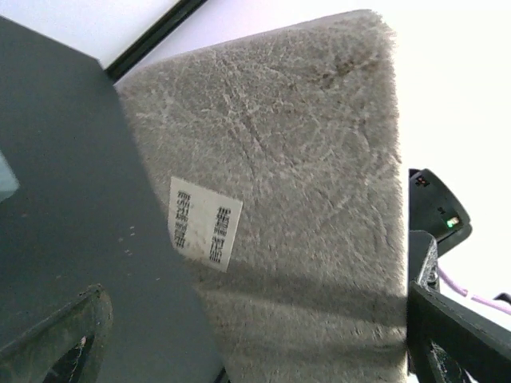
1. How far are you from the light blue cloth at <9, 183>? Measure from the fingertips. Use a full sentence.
Measured from the fingertips, the light blue cloth at <9, 183> is 35.8 centimeters away.
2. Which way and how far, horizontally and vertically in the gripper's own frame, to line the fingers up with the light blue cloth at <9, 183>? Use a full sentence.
To center the light blue cloth at <9, 183> on the tool axis, the gripper moves 26.9 centimeters left and 6.3 centimeters down.
